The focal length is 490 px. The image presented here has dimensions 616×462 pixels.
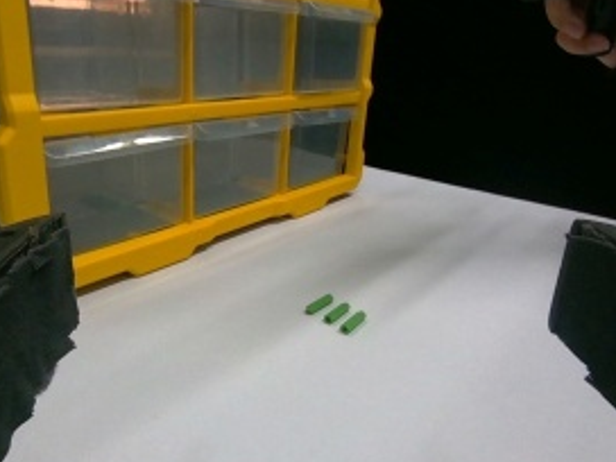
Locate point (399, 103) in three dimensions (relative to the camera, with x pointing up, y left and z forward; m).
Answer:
(0.363, -0.256, 1.406)

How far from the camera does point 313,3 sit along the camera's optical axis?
43.9 centimetres

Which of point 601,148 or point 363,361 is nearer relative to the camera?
point 363,361

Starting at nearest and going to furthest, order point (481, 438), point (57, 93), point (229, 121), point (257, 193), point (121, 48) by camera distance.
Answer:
point (481, 438)
point (57, 93)
point (121, 48)
point (229, 121)
point (257, 193)

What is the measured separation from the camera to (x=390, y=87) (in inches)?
55.20

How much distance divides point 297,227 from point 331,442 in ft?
0.881

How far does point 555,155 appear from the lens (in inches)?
48.76

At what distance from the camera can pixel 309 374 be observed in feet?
0.891

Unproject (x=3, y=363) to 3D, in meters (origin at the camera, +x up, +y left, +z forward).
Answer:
(-0.019, 0.043, 0.066)

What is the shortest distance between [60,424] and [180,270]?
0.164 m

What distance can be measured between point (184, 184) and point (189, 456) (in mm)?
223

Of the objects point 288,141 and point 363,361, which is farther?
point 288,141

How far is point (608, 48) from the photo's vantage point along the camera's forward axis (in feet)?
1.328

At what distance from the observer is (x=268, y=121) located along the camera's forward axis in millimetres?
430

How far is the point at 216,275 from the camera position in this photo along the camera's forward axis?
370mm

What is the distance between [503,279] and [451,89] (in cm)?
101.7

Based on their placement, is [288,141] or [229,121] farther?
[288,141]

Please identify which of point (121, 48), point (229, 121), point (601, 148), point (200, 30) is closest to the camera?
point (121, 48)

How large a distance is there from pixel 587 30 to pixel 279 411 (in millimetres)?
373

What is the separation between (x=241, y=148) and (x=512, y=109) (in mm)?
1022

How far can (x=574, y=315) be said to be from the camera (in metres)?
0.089

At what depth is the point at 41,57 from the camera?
0.877 feet

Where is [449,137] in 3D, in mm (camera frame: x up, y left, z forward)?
(257, -381, 1364)
